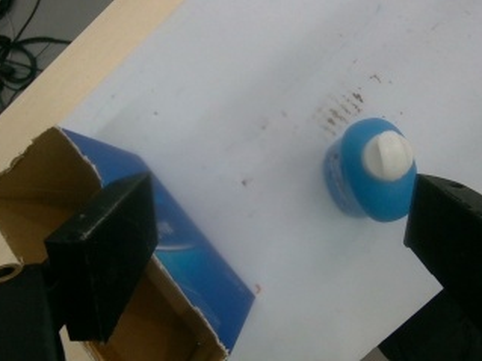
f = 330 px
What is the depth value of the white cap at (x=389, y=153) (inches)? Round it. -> Approximately 8 inches.
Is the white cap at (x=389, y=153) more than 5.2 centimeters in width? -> No.
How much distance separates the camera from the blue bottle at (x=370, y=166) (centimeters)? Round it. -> Approximately 23 centimeters.
